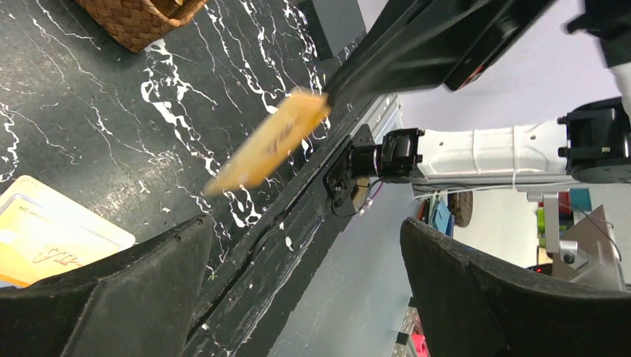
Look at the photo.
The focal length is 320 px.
<question>If the picture were reflected across its vertical centre line, is the golden-yellow credit card at (x=290, y=124) then to the left or right of the gold VIP card at (x=56, y=237)?</question>
<answer>Left</answer>
<question>Split the photo with one vertical cut so the gold VIP card at (x=56, y=237) and the golden-yellow credit card at (x=290, y=124) land in different parts: is the gold VIP card at (x=56, y=237) in the left or right part?</question>
<answer>Left</answer>
<question>If you faced the camera, which of your ears, left or right, would be nearer to the woven basket at (x=137, y=20)?</question>
<answer>Right</answer>
